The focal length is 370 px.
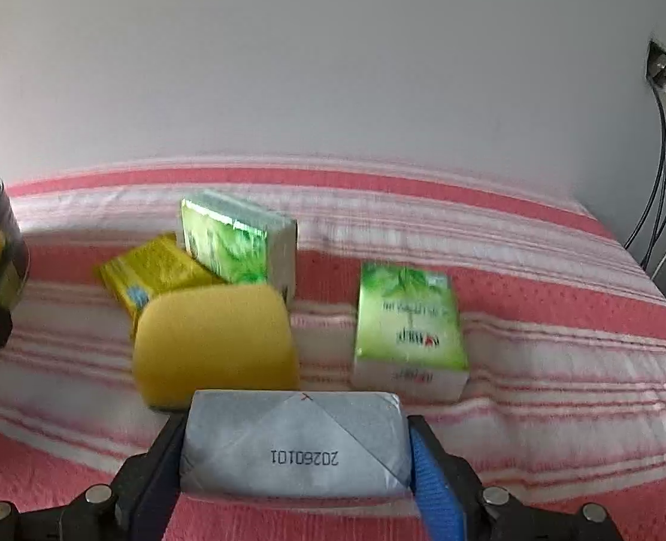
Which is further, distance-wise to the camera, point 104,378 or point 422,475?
point 104,378

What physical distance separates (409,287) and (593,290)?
0.187 meters

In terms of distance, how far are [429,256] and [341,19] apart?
0.897 ft

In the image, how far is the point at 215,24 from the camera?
0.324 m

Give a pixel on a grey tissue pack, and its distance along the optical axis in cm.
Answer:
[291, 442], 9.1 cm

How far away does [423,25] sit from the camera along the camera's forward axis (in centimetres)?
32.9

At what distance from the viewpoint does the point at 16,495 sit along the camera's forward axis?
8.7 cm

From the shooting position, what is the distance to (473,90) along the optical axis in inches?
14.62

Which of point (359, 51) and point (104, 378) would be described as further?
point (359, 51)

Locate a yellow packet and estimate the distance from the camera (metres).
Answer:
[153, 271], 0.193 metres

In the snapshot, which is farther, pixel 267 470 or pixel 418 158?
pixel 418 158

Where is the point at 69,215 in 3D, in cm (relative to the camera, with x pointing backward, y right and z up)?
(-28.8, -24.9, 6.3)

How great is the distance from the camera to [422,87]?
0.373 metres

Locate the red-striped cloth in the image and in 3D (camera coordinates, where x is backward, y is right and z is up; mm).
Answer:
(560, 367), at (-177, 132, -49)

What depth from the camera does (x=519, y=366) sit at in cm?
17.6

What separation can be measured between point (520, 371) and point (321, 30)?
36.4 cm

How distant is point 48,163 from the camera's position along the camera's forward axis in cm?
39.6

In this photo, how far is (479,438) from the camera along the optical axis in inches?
5.50

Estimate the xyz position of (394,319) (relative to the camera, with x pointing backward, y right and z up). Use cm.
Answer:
(-16.2, 2.8, -2.1)

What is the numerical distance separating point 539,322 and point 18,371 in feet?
1.002
